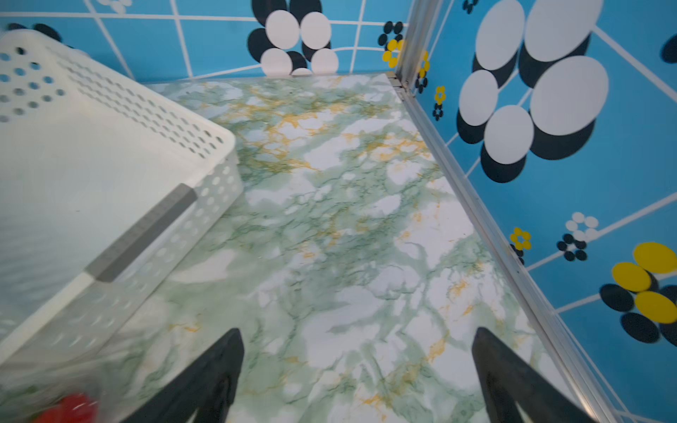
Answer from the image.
**Question:** how much to nudge the hand left or right for the grey handle strip near (x=143, y=234)
Report lengths in cm.
**Answer:** Approximately 15.9 centimeters to the left.

**Question:** After going 7 centimeters forward, am I still short of the grey handle strip near (x=143, y=234)? Write 1 for yes and 0 for no.
**Answer:** 1

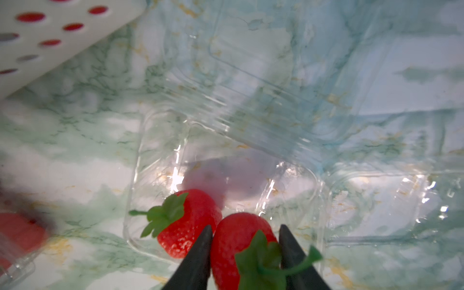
**Question:** how much to nudge the hand left or right for the strawberry near (x=235, y=241)
Report lengths in cm.
**Answer:** Approximately 0.2 centimeters to the left.

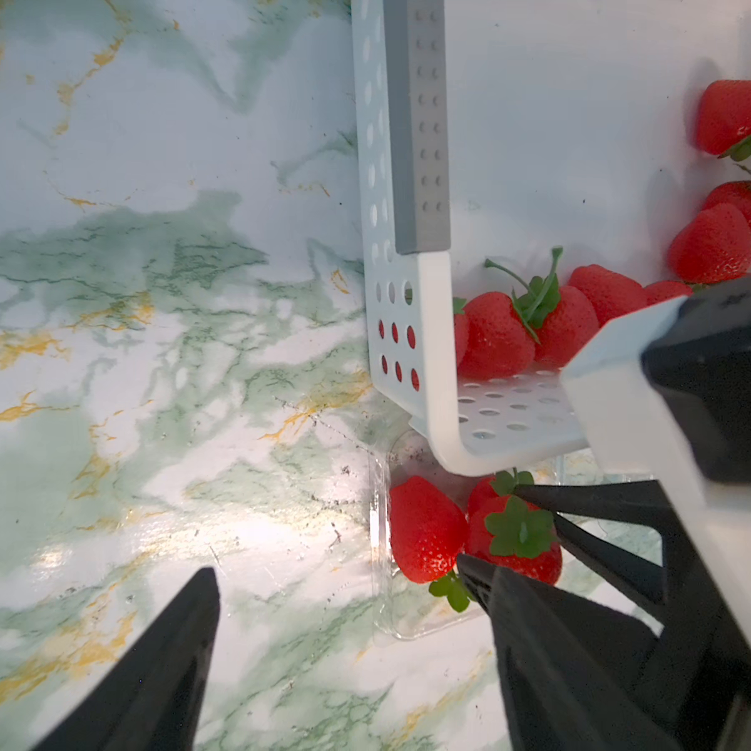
**Question:** how much to nudge the hand left or right for the white perforated plastic basket near (x=434, y=365)
Report lengths in cm.
**Answer:** Approximately 2.6 centimeters to the right.

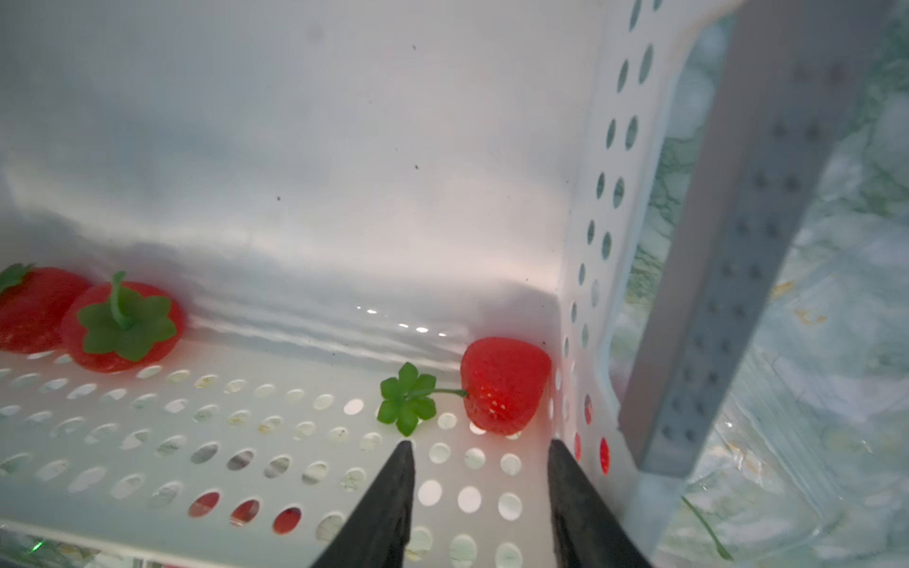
**Question:** how much to nudge the hand left or right for the corner strawberry near (x=507, y=383)
Report lengths in cm.
**Answer:** Approximately 1.7 centimeters to the right.

